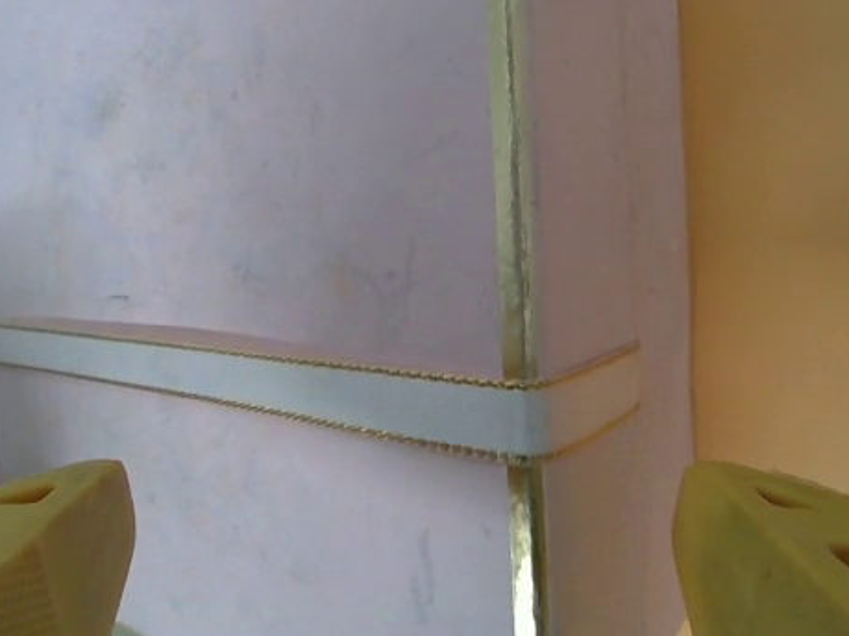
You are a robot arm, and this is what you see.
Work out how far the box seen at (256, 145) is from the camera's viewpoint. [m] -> ~0.112m
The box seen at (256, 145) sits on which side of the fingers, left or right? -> left
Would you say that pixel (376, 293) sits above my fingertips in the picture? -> yes
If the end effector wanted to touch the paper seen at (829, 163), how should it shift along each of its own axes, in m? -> right by 0.074m, then up by 0.026m, then forward by 0.050m
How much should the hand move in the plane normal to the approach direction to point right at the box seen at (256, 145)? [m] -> left by 0.023m, then up by 0.034m
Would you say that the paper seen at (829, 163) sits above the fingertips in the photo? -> yes
